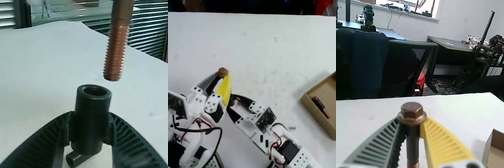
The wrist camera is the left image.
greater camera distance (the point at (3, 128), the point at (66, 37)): The point at (66, 37)
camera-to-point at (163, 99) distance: 393 millimetres
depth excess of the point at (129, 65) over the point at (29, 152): 416 millimetres
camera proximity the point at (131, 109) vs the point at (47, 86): The point at (131, 109)
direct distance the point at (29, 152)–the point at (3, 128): 247 millimetres
